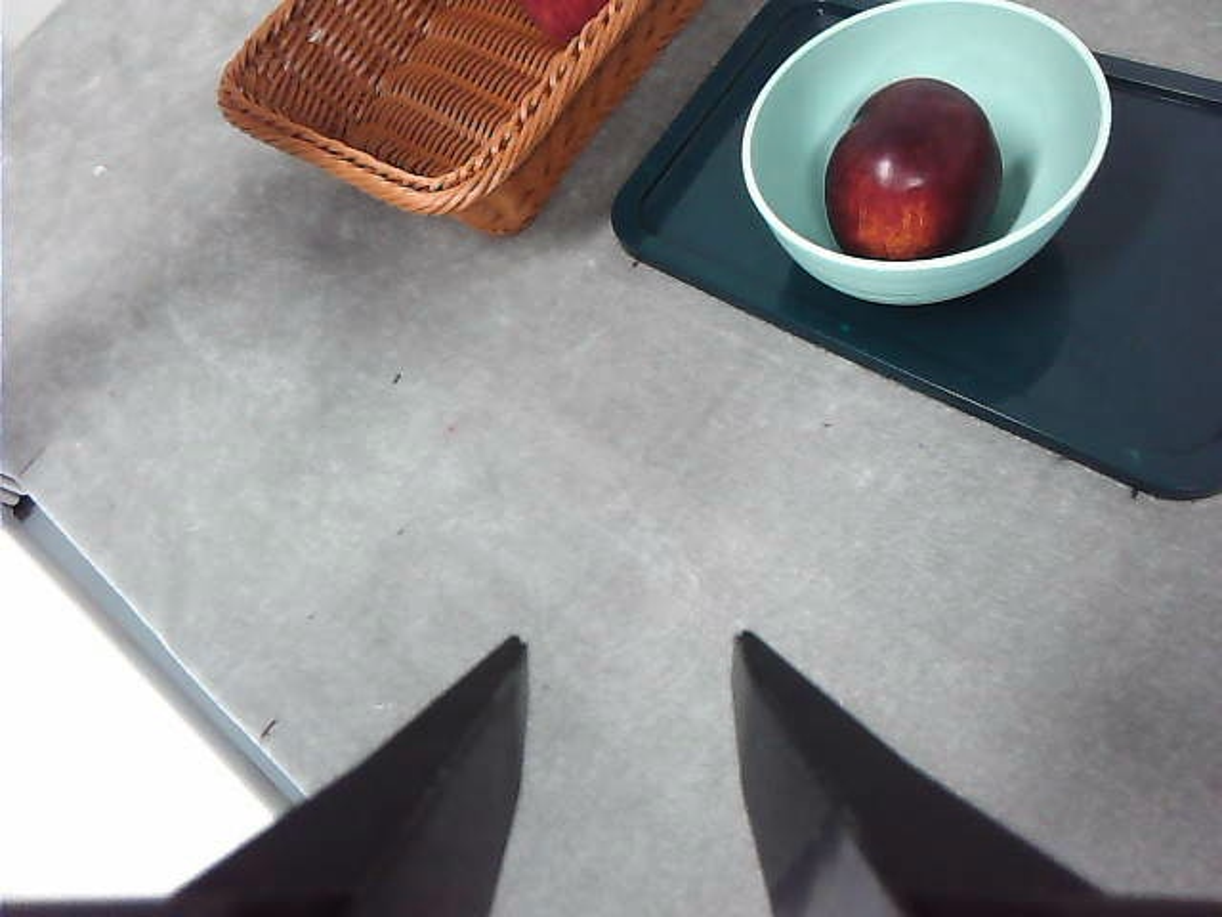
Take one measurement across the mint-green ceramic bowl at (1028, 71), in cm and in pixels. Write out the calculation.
Physical size ≈ 11.8 cm
Edges: (782, 242), (1082, 42)
Apparent size = sqrt((1082 - 782)^2 + (242 - 42)^2) = 361 px
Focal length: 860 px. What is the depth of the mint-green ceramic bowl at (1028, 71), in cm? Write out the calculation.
Distance = focal length * physical size / apparent size = 860 * 11.8 / 361 = 28.1 cm
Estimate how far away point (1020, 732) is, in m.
0.266
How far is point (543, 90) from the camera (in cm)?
35.7
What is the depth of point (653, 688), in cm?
30.4
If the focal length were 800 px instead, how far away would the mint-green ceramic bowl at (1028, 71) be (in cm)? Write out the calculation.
Distance = focal length * physical size / apparent size = 800 * 11.8 / 361 = 26.1 cm
